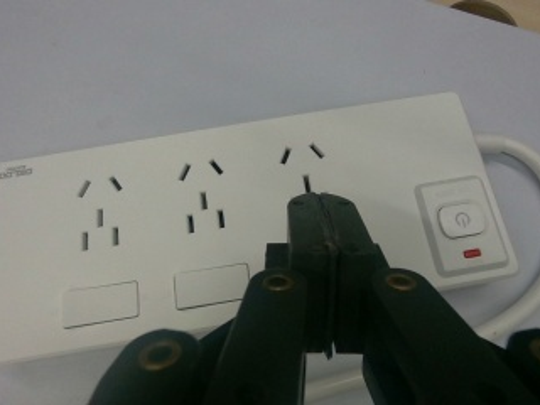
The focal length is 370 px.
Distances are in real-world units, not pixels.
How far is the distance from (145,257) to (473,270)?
0.129 metres

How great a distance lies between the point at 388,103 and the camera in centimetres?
16.2

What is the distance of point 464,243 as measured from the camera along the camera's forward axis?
0.459ft

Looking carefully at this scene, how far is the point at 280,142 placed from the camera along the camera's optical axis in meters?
0.160

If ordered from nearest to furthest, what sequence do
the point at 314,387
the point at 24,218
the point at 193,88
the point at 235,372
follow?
1. the point at 235,372
2. the point at 314,387
3. the point at 24,218
4. the point at 193,88

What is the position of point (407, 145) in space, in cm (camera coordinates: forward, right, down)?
(15.6, 6.0, -2.4)

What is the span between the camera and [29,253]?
15.2 cm

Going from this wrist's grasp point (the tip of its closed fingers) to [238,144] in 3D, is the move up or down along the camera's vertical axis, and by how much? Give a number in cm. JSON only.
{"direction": "up", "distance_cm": 3.4}

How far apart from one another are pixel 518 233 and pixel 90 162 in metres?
0.197

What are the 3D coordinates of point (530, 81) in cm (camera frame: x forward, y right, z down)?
(18.8, 13.9, -6.4)

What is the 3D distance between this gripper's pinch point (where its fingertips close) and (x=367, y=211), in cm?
4.5

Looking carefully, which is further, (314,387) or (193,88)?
(193,88)

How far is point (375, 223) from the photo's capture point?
147 mm

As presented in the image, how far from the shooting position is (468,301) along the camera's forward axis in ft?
0.518

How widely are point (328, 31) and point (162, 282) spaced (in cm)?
16.2

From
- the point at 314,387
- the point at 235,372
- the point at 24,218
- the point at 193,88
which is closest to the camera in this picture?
the point at 235,372

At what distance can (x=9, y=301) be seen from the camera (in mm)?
147

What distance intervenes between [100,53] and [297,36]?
0.113 meters

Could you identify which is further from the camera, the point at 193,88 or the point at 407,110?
the point at 193,88

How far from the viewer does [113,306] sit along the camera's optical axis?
14.3cm

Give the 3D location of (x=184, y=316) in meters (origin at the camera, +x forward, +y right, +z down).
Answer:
(0.141, -0.032, 0.043)

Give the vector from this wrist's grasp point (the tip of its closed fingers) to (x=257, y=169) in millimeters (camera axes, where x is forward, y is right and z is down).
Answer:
(45, -19, -23)

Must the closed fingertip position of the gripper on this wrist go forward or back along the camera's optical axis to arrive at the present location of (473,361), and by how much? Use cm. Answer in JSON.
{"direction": "back", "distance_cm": 5.9}

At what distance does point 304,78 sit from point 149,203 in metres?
0.106

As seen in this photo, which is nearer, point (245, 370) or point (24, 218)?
point (245, 370)

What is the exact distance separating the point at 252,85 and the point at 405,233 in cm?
11.3

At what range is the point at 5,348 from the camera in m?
0.143
